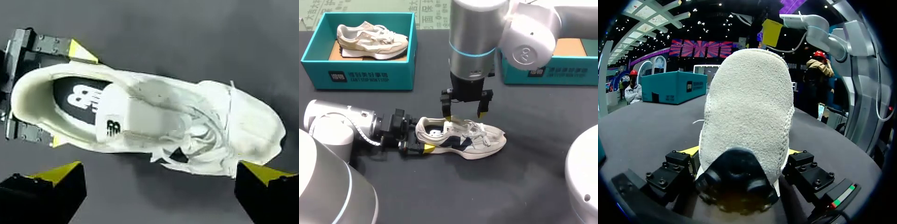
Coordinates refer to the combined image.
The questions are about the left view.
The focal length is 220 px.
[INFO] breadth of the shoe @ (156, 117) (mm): 69
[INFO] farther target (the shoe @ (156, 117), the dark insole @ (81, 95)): dark insole
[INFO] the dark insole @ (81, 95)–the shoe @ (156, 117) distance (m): 0.097
